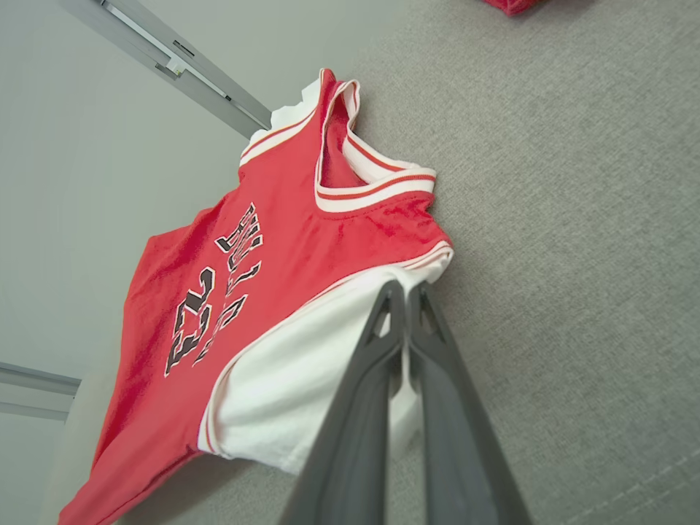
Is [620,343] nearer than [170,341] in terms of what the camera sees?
Yes

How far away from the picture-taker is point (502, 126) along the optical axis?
196 millimetres

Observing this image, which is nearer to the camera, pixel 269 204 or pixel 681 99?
pixel 681 99

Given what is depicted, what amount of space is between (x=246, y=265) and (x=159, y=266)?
0.564 feet

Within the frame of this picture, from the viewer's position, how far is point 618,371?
125 millimetres

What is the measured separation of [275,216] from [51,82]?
630 mm

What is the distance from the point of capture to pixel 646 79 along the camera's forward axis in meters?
0.150

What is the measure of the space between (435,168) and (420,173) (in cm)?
1.5

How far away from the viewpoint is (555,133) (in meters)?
0.171

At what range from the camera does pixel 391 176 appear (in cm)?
21.7

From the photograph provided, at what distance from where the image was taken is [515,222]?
169mm

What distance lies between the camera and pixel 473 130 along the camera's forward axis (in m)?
0.209

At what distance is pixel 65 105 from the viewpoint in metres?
0.682

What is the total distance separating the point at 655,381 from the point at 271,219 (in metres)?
0.272

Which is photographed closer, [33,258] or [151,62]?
[151,62]

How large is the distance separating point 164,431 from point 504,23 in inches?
13.63

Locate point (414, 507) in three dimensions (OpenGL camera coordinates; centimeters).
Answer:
(2.9, -11.1, -16.0)

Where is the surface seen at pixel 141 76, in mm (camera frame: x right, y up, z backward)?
(-368, 330, -669)

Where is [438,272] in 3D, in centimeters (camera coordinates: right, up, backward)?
(4.3, -0.5, -17.0)

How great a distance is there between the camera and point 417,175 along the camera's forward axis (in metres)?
0.211

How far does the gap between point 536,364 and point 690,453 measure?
2.25 inches

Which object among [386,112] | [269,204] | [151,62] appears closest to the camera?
[386,112]

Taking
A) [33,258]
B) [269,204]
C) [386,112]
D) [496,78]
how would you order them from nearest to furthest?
[496,78]
[386,112]
[269,204]
[33,258]
